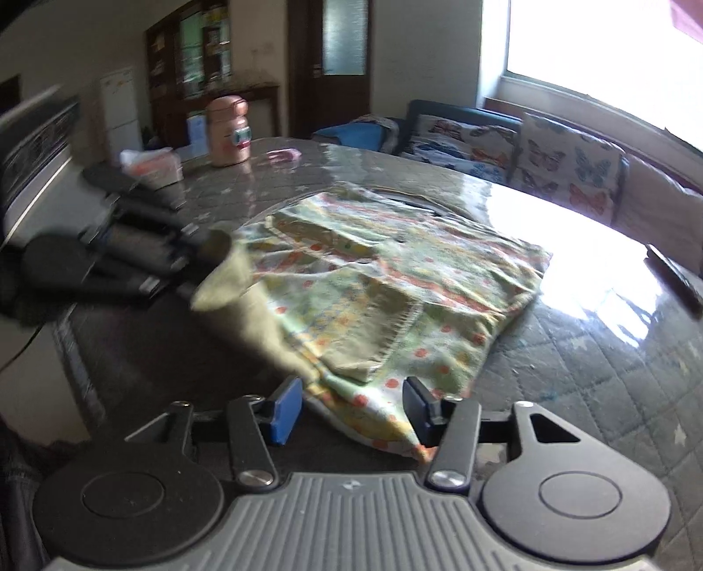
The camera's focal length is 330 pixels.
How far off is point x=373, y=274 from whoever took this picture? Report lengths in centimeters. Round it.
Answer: 32 cm
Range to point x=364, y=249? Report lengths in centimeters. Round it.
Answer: 35 cm
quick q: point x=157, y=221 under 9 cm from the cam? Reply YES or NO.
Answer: NO
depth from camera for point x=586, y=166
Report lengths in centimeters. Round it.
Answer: 125 cm
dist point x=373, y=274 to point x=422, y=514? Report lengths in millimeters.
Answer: 278 mm
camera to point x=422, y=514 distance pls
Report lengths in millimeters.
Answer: 46 mm
